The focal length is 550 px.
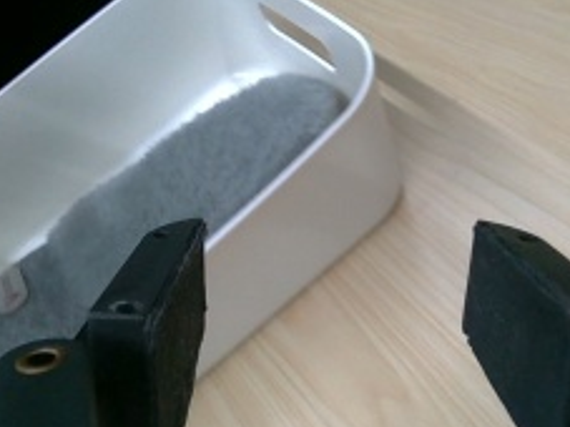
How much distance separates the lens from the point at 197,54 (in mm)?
380

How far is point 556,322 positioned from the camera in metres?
0.073

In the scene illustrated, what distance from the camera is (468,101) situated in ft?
1.050

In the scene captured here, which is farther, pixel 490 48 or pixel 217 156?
pixel 490 48

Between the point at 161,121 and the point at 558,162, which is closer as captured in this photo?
the point at 558,162

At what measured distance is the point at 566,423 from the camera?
0.236ft

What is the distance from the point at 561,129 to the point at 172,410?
0.904 feet

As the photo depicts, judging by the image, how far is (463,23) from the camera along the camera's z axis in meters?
0.354

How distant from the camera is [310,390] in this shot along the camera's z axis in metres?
0.265

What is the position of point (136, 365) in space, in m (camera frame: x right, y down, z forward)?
(-0.019, 0.019, 0.069)

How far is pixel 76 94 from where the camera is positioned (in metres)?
0.354

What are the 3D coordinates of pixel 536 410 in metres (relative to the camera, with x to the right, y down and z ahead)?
(0.036, 0.028, 0.078)

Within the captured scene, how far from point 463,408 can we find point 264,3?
0.769 feet

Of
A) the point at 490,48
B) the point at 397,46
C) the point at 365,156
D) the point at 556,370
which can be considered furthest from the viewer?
the point at 397,46

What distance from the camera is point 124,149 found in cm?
39.2

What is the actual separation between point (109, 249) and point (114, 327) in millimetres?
208

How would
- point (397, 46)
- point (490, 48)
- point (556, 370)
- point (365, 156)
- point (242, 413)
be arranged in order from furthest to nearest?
point (397, 46) > point (490, 48) > point (242, 413) > point (365, 156) > point (556, 370)

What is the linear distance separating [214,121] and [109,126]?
0.120 meters

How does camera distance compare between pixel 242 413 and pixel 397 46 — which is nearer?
pixel 242 413

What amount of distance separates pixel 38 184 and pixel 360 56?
0.244 meters

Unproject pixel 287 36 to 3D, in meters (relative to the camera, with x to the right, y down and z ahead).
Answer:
(0.002, -0.116, 0.359)

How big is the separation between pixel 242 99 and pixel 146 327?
245 mm

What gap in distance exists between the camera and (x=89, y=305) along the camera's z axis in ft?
0.835
